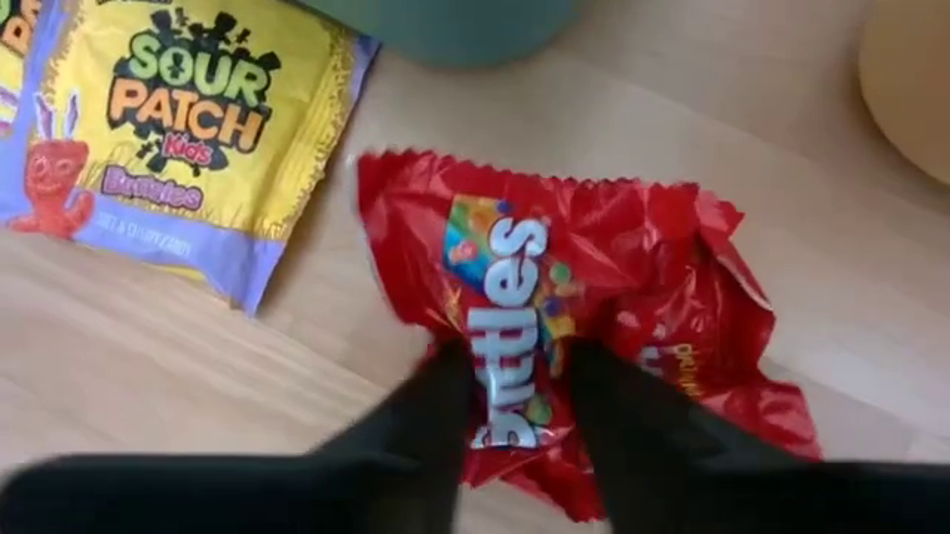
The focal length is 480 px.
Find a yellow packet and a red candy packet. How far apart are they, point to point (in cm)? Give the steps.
Yellow packet: at (199, 89), depth ≈ 11.3 cm
Red candy packet: at (529, 261), depth ≈ 8.8 cm
Difference in the image plane ≈ 8.6 cm
Depth difference = 11.3 - 8.8 = 2.5 cm
Total distance = √(difference in the image plane² + depth difference²) = √(8.6² + 2.5²) = 9.0 cm
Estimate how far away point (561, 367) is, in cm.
9.4
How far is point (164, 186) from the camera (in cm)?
11.2
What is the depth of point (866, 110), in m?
0.108
